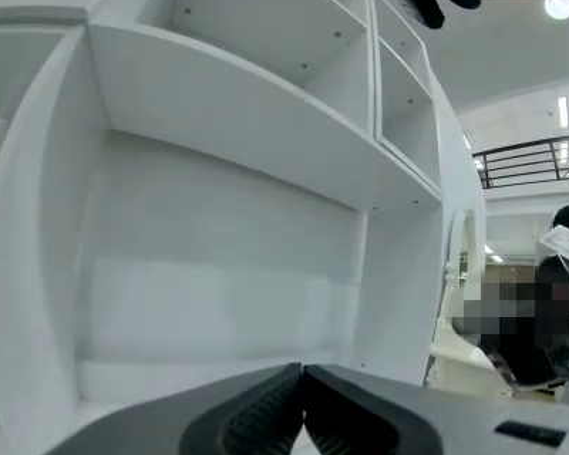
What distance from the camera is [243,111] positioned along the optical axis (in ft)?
0.977

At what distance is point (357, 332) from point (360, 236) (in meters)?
0.305

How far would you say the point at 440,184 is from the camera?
46.5cm

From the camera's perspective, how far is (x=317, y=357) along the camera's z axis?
20.72 inches

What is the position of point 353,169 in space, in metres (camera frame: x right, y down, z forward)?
(0.136, -0.118, 0.418)

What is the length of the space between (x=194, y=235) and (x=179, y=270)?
0.252 feet

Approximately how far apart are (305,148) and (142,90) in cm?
26.5

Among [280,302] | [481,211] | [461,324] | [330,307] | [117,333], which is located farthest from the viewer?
[481,211]

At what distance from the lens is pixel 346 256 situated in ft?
2.047

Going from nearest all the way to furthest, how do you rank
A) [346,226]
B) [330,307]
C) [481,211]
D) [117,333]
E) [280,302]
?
1. [117,333]
2. [280,302]
3. [330,307]
4. [346,226]
5. [481,211]

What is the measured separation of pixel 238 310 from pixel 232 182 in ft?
0.932

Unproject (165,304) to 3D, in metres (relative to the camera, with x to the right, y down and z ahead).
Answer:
(-0.237, 0.145, 0.380)

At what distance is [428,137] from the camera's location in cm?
51.5

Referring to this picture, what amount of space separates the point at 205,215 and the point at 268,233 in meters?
0.148

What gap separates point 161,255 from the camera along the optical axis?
0.391 metres

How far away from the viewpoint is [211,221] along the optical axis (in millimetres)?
447

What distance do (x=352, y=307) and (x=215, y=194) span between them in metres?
0.503

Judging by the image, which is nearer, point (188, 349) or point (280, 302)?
point (188, 349)

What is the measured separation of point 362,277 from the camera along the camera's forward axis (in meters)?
0.634

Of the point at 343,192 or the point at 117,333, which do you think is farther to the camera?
the point at 343,192

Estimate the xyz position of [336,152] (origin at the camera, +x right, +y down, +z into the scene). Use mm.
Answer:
(89, -133, 368)

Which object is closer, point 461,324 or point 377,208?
point 461,324

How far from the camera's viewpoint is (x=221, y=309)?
431mm
